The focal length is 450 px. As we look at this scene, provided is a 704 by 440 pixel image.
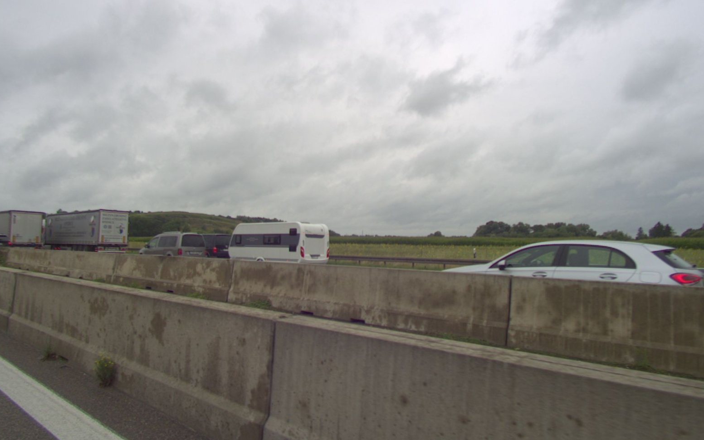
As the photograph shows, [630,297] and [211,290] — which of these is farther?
[211,290]

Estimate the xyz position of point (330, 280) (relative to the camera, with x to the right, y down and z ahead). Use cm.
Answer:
(-38, 103, 789)

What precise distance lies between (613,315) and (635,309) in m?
0.23

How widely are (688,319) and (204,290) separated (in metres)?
8.69

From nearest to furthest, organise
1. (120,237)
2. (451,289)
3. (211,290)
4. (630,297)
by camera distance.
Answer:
1. (630,297)
2. (451,289)
3. (211,290)
4. (120,237)

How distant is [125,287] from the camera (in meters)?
12.5

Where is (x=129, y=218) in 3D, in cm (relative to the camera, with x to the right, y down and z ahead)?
(-1941, -12, 3866)

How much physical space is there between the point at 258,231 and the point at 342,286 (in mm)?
17907

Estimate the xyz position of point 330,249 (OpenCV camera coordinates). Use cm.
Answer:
(-118, 152, 2383)

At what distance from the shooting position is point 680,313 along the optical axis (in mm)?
4823

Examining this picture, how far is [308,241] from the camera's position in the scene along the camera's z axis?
22624 mm

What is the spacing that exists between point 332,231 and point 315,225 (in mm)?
1252

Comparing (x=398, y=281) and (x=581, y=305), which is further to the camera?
(x=398, y=281)

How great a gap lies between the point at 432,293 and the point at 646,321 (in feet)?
8.53

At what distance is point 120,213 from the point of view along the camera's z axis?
3808cm

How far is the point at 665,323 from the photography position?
16.1 ft

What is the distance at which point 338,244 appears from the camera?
24.3 meters

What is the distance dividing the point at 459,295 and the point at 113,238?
125 feet

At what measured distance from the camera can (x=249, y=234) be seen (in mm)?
25358

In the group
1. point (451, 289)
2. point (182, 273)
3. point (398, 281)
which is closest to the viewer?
point (451, 289)

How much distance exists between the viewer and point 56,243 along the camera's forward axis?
43.7 meters

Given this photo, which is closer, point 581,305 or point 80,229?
point 581,305

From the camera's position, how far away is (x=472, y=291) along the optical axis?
631 centimetres
